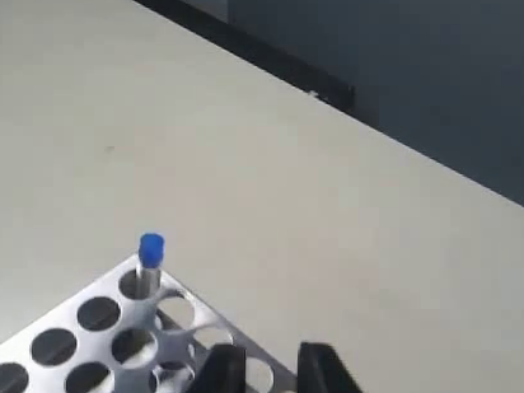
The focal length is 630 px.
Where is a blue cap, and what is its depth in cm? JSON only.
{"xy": [151, 242], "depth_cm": 30.6}
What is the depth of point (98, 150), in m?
0.541
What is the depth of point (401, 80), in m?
0.915
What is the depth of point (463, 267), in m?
0.476
